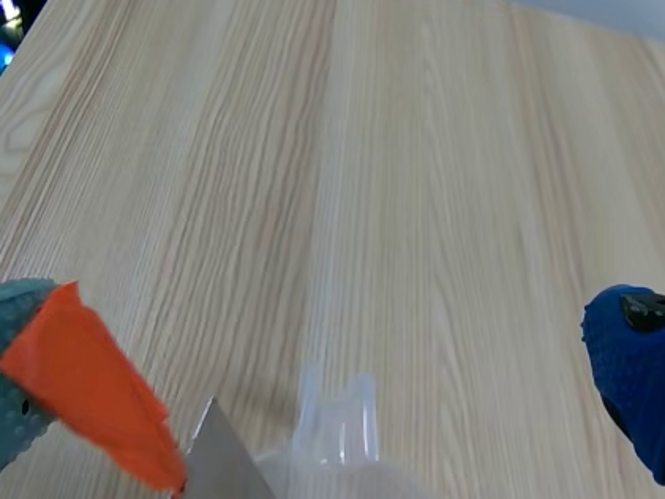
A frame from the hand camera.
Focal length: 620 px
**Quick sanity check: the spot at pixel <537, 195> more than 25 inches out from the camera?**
no

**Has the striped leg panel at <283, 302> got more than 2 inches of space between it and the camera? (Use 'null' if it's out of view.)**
null

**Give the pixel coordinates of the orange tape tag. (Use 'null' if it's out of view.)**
<84, 382>

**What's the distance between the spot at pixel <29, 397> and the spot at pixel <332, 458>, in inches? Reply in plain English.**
roughly 5.3 inches

